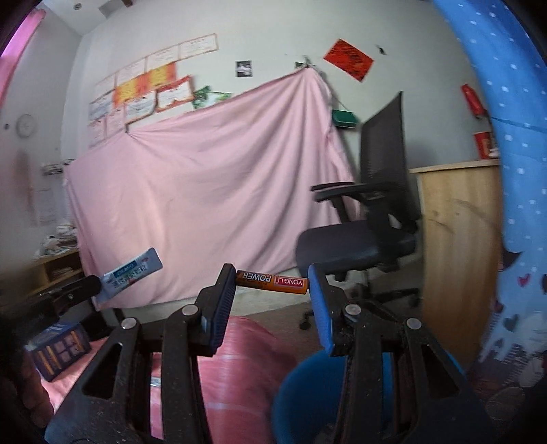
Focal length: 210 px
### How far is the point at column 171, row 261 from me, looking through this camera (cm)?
115.2

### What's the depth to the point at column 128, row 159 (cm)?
108.9

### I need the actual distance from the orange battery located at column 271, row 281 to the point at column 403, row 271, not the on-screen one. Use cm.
144.9

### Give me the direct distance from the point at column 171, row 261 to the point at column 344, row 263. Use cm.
100.6

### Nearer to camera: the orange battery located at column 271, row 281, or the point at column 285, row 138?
orange battery located at column 271, row 281

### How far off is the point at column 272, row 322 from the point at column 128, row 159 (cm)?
134.9

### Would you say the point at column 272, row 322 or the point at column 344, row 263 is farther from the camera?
point at column 272, row 322

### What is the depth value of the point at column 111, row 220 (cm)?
109.0

